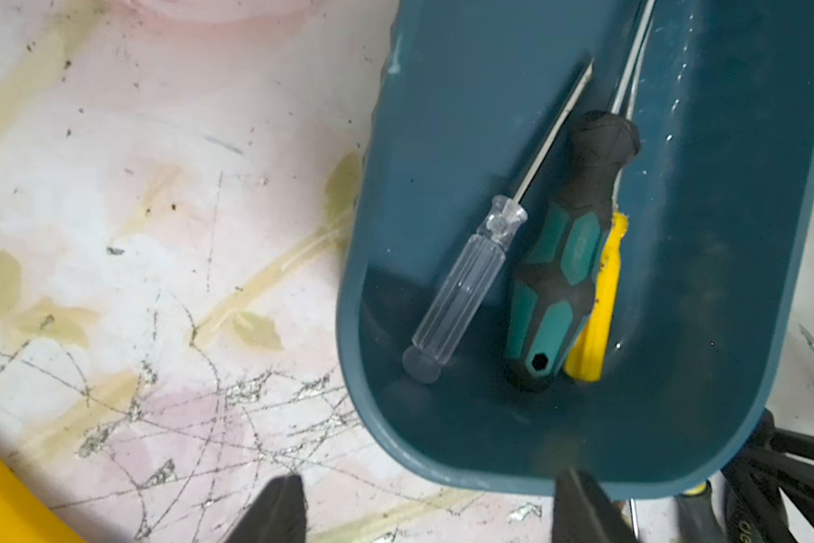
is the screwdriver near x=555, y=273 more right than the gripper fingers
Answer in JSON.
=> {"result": true}
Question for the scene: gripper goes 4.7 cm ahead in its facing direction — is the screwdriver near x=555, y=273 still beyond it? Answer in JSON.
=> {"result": true}
